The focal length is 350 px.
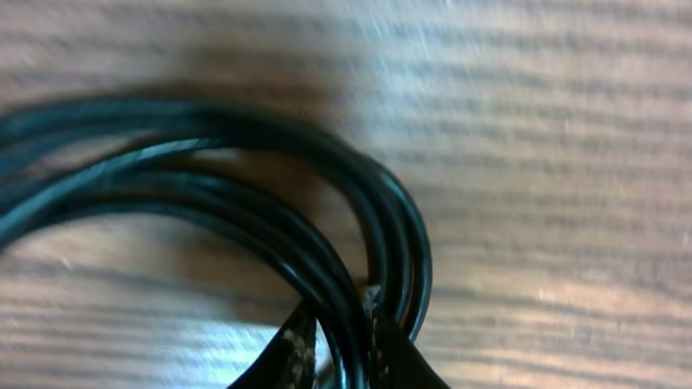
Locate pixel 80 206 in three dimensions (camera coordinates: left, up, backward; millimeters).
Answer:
(63, -3, -82)

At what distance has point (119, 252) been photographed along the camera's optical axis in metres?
0.09

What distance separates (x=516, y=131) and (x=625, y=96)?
33mm

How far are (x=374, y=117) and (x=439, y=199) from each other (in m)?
0.03

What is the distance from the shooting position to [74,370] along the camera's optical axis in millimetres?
92

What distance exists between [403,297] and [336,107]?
0.05m

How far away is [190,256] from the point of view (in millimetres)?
89

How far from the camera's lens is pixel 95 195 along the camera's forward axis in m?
0.08

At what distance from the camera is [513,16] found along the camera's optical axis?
86 millimetres

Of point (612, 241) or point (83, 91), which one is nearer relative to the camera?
point (83, 91)

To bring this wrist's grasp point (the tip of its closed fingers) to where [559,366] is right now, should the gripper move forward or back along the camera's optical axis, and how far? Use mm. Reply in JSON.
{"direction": "forward", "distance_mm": 20}

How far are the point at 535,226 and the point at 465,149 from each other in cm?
3.2

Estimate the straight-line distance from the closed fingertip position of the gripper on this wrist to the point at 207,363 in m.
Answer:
0.04

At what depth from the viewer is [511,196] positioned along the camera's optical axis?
9.7 cm

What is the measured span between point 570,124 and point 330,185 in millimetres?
67

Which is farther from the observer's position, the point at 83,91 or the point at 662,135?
the point at 662,135

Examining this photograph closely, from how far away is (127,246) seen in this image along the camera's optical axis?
8.6 cm

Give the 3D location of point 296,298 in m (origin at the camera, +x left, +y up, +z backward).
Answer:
(0.014, -0.028, -0.096)

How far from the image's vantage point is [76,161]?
0.262ft

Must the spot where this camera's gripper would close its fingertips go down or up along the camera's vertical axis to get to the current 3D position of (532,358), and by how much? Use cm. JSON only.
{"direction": "down", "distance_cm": 1.9}

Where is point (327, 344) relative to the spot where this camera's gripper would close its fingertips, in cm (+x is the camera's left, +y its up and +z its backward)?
(0.5, -0.9, -0.4)

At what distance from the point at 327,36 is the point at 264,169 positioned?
0.04 m

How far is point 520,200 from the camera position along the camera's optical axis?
9.8 centimetres

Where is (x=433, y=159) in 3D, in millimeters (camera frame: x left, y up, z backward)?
(-22, 9, -92)
